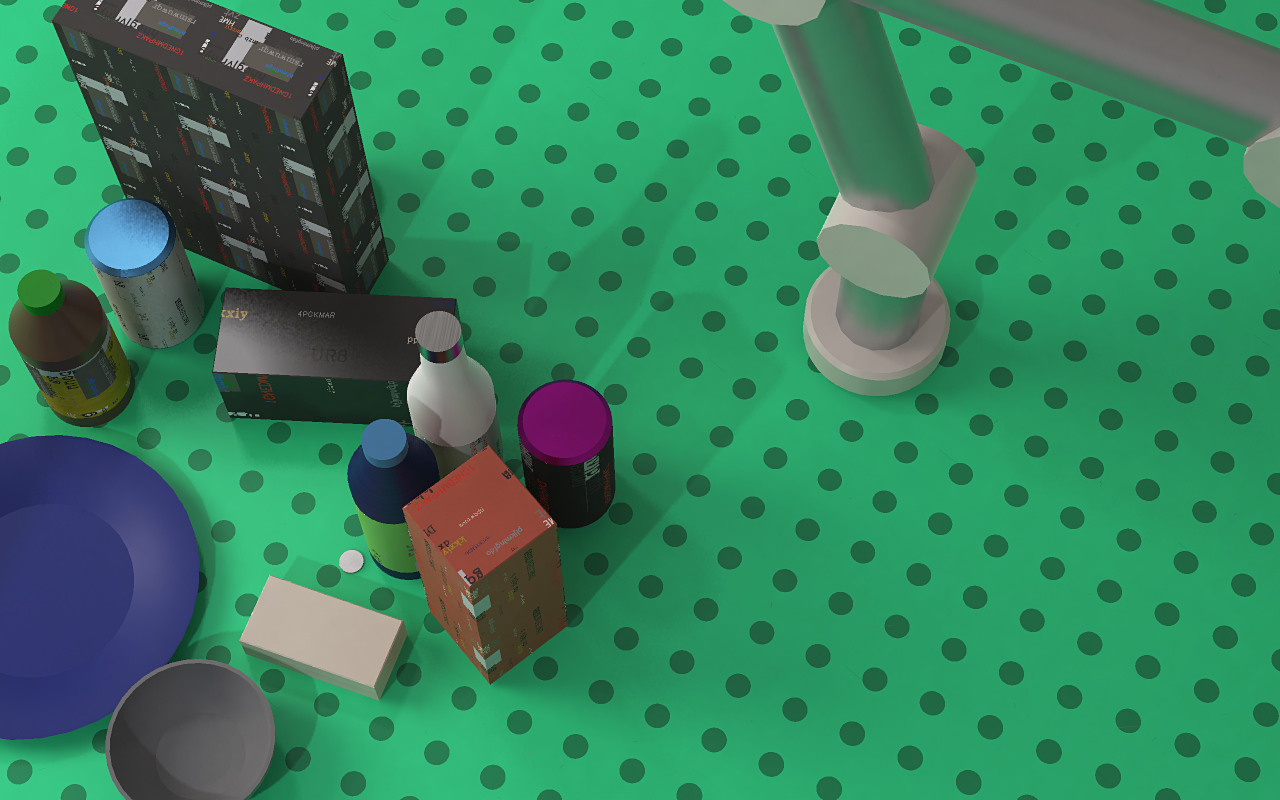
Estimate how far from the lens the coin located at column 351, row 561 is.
1.64 m
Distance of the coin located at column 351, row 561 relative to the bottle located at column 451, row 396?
0.20 m
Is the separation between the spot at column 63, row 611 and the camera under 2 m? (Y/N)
Y
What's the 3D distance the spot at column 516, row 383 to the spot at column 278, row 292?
0.19 m
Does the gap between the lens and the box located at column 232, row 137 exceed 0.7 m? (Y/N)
Y
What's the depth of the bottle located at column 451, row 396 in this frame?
1.51 m
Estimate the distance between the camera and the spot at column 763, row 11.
1.33 m
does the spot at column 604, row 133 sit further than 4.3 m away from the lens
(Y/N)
N
